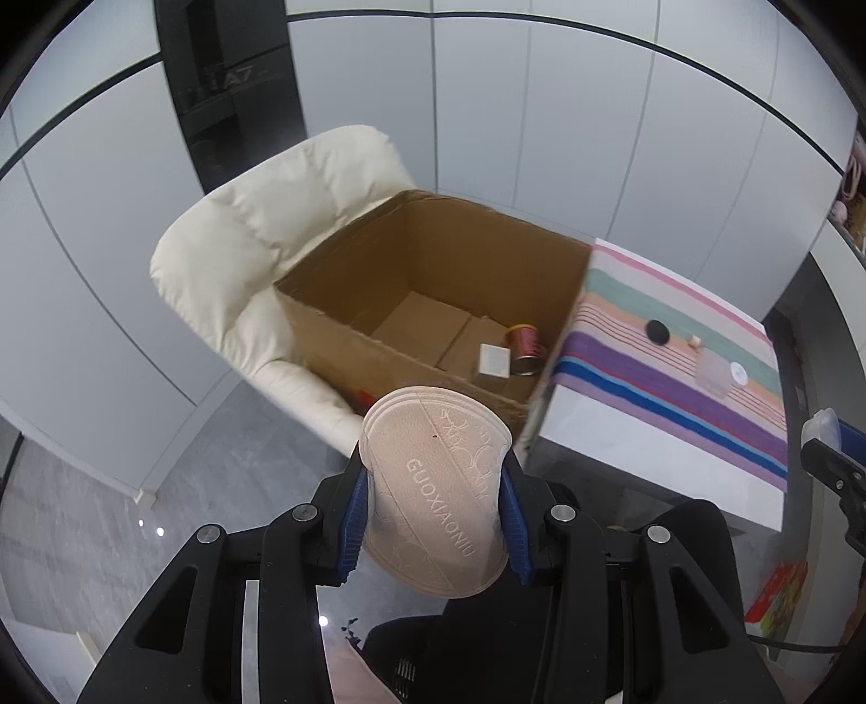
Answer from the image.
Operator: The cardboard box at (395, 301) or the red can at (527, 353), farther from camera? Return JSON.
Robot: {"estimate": "cardboard box"}
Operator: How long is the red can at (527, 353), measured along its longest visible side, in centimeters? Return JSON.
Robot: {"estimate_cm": 8.1}
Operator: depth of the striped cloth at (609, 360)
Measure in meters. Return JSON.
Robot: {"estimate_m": 0.487}
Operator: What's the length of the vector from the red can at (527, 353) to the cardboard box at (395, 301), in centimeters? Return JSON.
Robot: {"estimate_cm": 25.9}
